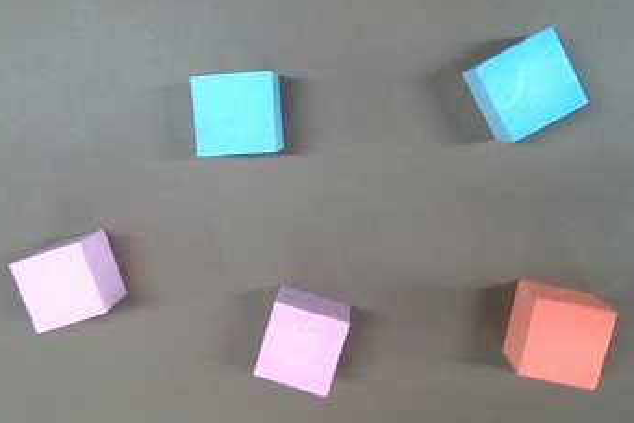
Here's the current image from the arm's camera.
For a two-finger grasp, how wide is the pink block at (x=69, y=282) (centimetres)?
Probably around 8.0 cm.
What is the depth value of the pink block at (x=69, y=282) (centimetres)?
Its depth is about 56.3 cm.
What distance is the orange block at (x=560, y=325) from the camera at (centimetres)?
Somewhere near 53.3 cm.
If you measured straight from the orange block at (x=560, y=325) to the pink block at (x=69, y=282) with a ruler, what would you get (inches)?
approx 14.8 in
